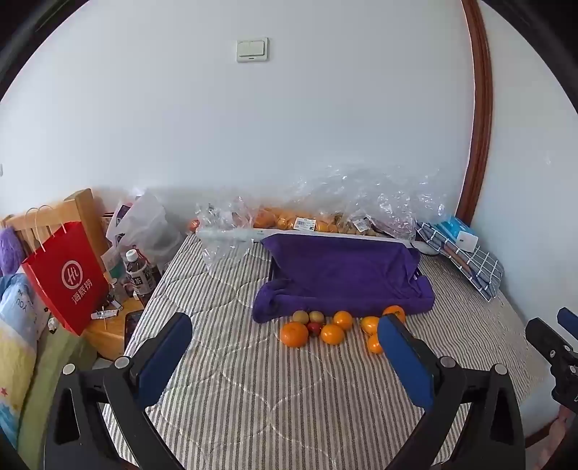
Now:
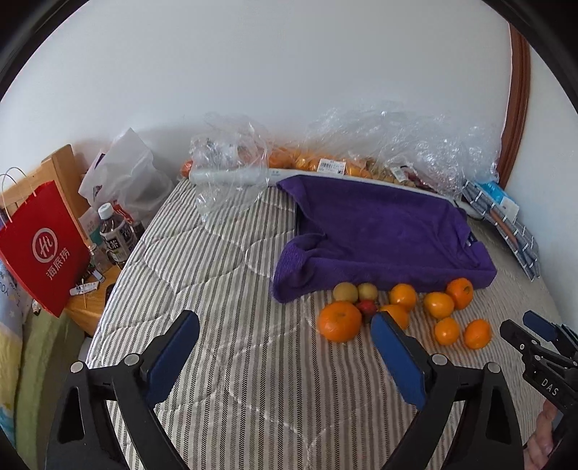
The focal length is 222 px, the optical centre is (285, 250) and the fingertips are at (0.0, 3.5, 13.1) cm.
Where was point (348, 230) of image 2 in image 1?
[310, 275]
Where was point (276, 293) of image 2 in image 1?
[254, 316]
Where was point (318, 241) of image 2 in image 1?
[286, 284]
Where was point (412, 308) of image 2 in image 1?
[351, 328]
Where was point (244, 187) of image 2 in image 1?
[237, 244]
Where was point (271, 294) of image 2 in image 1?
[252, 318]
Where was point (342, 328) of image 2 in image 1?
[292, 338]
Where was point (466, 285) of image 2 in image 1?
[397, 310]
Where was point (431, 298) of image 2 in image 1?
[367, 321]
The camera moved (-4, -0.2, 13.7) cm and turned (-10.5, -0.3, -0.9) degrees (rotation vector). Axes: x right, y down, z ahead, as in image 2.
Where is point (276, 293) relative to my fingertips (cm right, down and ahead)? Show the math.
Match in image 1: (254, 316)
Lens distortion: too large to triangulate
Estimated depth ≈ 22.3 cm
Right of the camera = (x - centre x) × depth / focal length = (276 - 285) × 22.3 / 222 = -0.9 cm
Down from the camera = (y - centre y) × depth / focal length = (293 - 250) × 22.3 / 222 = 4.3 cm
From the fingertips = (right, down, depth) - fingertips = (-0.9, 4.3, 22.3) - (0.0, 3.5, 13.1) = (-0.9, 0.8, 9.2) cm
Between the fingers? no
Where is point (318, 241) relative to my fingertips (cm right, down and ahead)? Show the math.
Match in image 1: (286, 284)
Lens distortion: small
Without the rotation = (286, 284) rotated by (10.5, 0.3, 0.9) degrees = (287, 243)
Parallax in x = 287 - 318 = -31 px
Pixels from centre = 287 - 285 = 2 px
Depth = (focal length × move right - pixels from centre × move ahead) / parallax = (222 × (-4) - 2 × 13.7) / (-31) = (-888 - 27.4) / (-31) = -915.4 / (-31) = 29.5 cm
Right of the camera = (x - centre x) × depth / focal length = (318 - 285) × 29.5 / 222 = 4.4 cm
Down from the camera = (y - centre y) × depth / focal length = (241 - 250) × 29.5 / 222 = -1.2 cm
From the fingertips = (right, down, depth) - fingertips = (4.4, -1.2, 29.5) - (0.0, 3.5, 13.1) = (4.4, -4.7, 16.4) cm
Between the fingers? no
